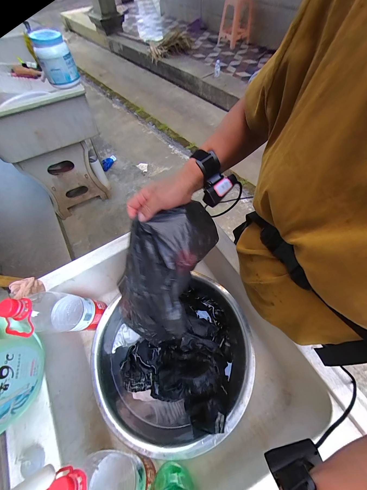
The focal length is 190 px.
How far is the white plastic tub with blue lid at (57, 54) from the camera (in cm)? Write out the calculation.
Edges: (42, 28), (69, 87)
Actual size: about 28.1 cm
Size in pixels = sqrt((69 - 42)^2 + (87 - 28)^2) = 65 px
Distance from the camera = focal length * actual size / size in pixels = 190 * 28.1 / 65 = 82.1 cm
